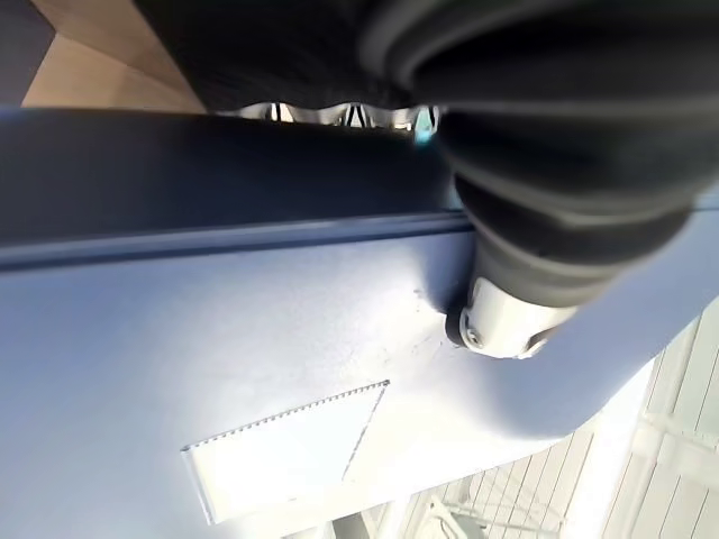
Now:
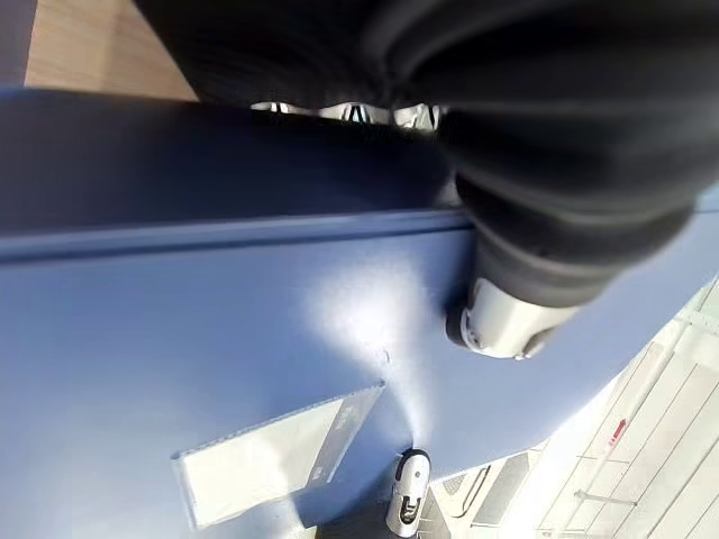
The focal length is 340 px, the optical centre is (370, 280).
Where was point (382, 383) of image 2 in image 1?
moved
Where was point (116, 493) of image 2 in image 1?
out of view
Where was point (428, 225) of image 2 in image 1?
moved
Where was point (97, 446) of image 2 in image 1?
out of view
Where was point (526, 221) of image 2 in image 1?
on the gripper
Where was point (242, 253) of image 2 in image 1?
moved
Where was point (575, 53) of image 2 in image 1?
on the gripper
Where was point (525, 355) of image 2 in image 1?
on the gripper
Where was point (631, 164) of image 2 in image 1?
on the gripper
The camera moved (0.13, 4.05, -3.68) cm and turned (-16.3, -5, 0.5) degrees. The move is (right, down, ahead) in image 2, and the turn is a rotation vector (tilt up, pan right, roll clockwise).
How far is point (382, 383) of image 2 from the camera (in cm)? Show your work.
Match in image 1: it moved, so can't triangulate
Estimated depth: about 11.0 cm
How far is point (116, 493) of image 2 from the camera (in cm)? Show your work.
Match in image 1: out of view, so can't triangulate
Estimated depth: about 9.8 cm
